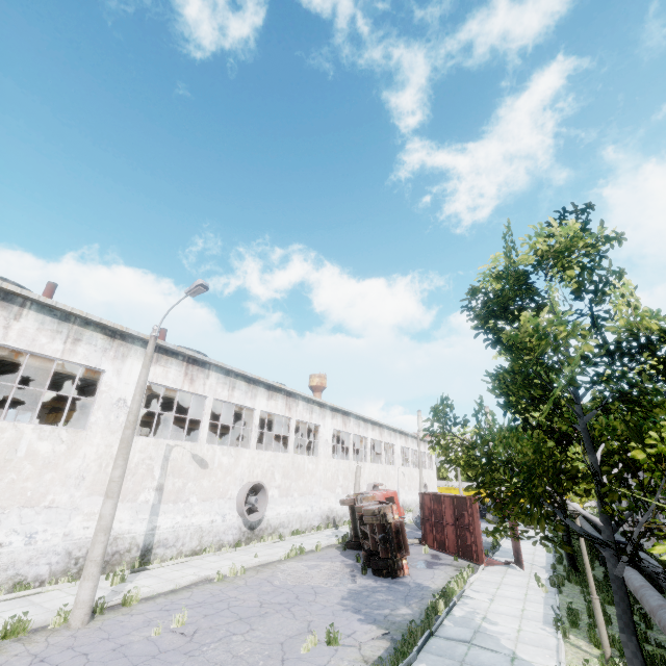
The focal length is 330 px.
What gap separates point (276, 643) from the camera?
334 inches

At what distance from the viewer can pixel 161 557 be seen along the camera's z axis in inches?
615

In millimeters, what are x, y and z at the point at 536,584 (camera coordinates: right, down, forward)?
(8658, 10695, 14172)

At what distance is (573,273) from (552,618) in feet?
37.0

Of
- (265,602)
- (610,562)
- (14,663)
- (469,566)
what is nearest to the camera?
(610,562)

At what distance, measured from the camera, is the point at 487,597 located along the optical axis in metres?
12.3

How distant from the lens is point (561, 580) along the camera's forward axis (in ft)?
46.4

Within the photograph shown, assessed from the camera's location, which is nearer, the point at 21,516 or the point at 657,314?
the point at 657,314

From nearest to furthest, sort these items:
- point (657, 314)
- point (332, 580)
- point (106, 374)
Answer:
1. point (657, 314)
2. point (332, 580)
3. point (106, 374)

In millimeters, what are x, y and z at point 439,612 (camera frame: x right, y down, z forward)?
(3408, 8928, 10641)

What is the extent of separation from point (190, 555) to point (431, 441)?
54.6 feet

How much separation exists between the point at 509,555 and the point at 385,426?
2218cm

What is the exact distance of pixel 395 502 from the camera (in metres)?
21.0

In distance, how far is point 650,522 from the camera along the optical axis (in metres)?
4.82

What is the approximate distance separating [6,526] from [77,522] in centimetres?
221

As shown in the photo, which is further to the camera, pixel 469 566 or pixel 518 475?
pixel 469 566

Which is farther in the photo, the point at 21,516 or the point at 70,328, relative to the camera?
the point at 70,328

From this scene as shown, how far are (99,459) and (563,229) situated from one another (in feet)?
58.5

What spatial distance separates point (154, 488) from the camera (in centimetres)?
1588

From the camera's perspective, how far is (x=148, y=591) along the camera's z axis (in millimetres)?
11398

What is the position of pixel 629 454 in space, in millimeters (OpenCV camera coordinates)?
(5407, 2214, 6082)

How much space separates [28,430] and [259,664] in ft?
37.5

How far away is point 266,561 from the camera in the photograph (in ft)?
53.1
